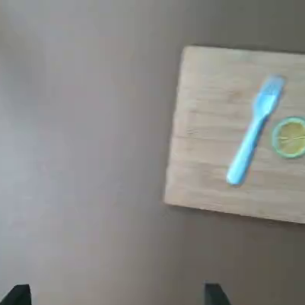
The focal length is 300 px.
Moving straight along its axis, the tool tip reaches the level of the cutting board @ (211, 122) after 306 mm.
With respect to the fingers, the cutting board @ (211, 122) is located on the right.
